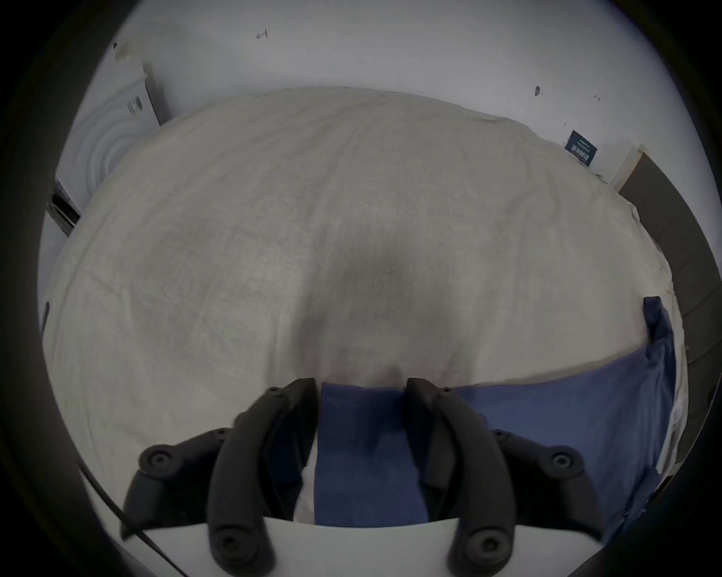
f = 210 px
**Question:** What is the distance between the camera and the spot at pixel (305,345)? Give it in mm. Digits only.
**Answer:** 120

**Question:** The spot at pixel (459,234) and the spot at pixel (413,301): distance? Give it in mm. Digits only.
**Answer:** 77

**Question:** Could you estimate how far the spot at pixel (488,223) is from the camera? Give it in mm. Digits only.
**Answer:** 172

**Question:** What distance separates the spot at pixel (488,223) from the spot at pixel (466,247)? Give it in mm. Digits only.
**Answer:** 47

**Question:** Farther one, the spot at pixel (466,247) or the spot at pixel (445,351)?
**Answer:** spot at pixel (466,247)

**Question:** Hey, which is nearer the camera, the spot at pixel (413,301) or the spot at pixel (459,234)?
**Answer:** spot at pixel (413,301)

